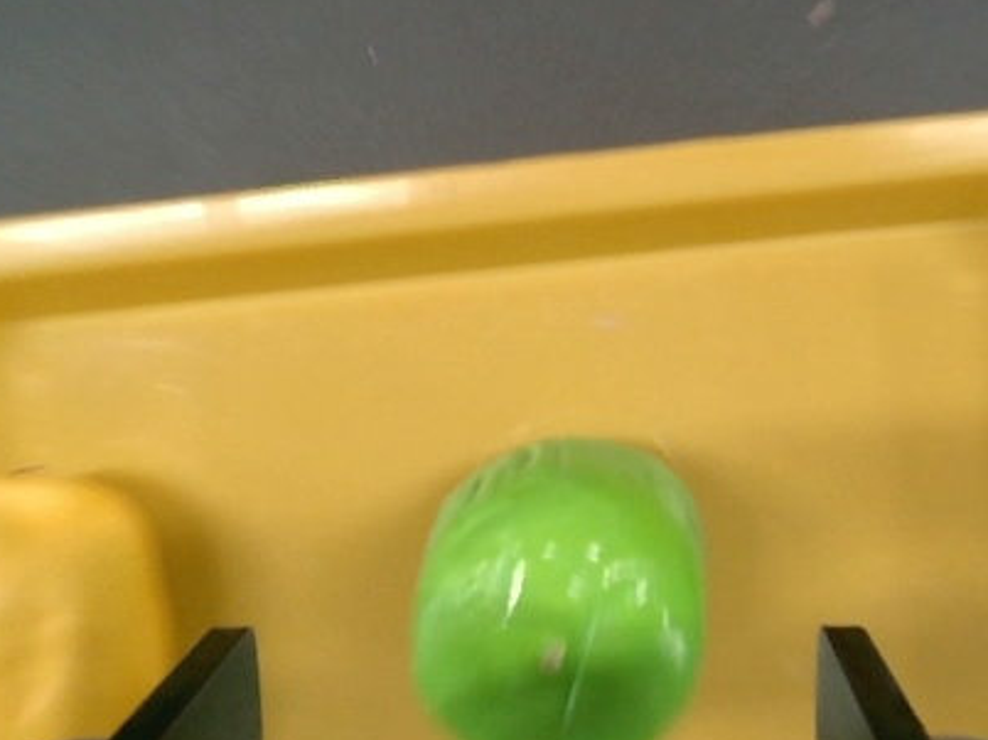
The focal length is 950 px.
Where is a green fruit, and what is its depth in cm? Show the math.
Pixel: (561, 593)
Edge pixels: (419, 596), (703, 618)
Span in the image = sqrt((703 - 419)^2 + (618 - 596)^2) = 285 px
True span ≈ 5.2 cm
Distance from the camera = focal length * true span / span in the image = 950 * 5.2 / 285 = 17.3 cm
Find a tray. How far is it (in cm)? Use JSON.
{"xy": [895, 340], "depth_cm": 25.1}
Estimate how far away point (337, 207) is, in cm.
22.7
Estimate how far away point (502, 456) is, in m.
0.251
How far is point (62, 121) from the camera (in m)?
0.252
